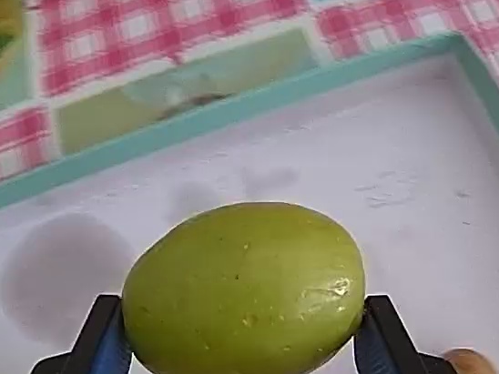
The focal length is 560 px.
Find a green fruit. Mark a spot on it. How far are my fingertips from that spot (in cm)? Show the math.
Where the fingertips would meet: pixel (242, 319), depth: about 12.9 cm
Green fruit: pixel (244, 295), depth: about 10.3 cm
Forward = object depth - fingertip depth = 10.3 - 12.9 = -2.6 cm
Right of the fingertips: about 0.0 cm
Down from the fingertips: about -1.2 cm
Straight-line distance = sqrt(forward^2 + right^2 + down^2) = sqrt((-2.6)^2 + 0.0^2 + (-1.2)^2) = 2.9 cm
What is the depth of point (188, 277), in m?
0.107
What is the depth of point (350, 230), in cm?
20.3
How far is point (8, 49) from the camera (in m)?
0.258
